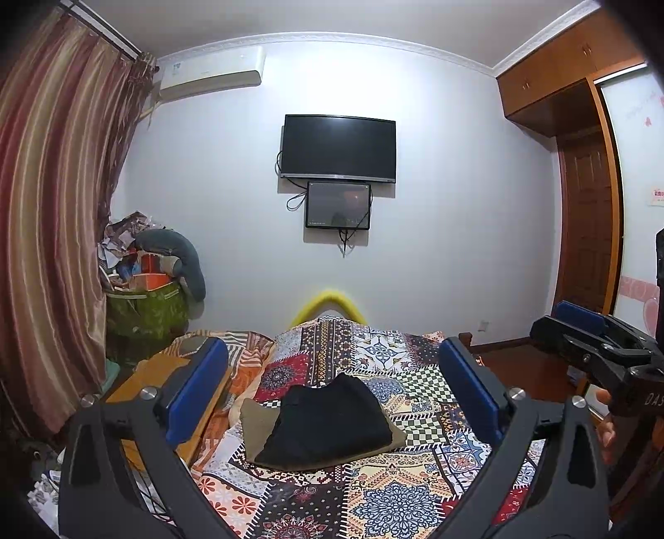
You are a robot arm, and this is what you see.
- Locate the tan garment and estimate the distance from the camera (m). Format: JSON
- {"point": [253, 418], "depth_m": 0.46}
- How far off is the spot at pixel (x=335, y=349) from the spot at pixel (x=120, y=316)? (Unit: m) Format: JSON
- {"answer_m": 1.37}
